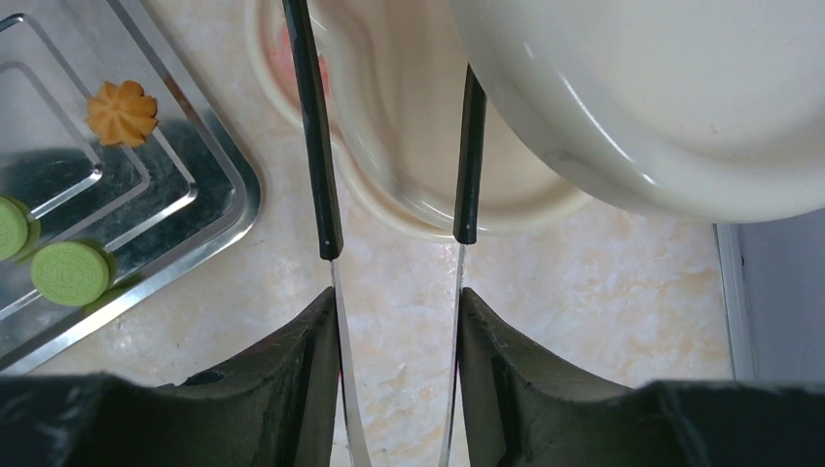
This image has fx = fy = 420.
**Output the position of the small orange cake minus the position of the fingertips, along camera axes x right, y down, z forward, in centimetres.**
(-18.6, -9.5, 12.3)

